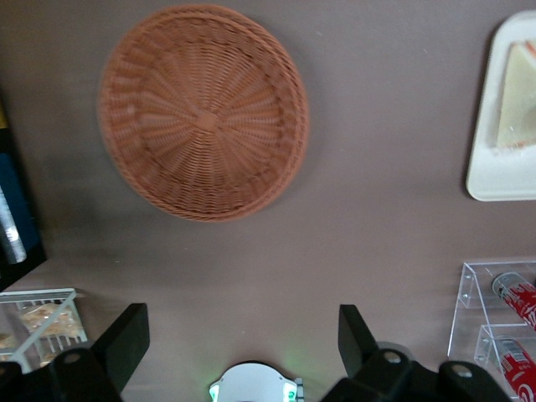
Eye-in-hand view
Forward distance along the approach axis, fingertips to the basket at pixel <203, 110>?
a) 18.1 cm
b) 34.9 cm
b

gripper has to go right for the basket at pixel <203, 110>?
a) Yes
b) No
b

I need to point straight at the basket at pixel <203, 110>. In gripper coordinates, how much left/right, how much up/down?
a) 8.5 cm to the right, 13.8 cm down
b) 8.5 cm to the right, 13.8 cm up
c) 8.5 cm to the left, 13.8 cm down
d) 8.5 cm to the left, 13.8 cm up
d

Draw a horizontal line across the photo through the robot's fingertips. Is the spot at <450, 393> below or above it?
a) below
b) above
a

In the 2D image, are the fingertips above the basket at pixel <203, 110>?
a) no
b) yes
a

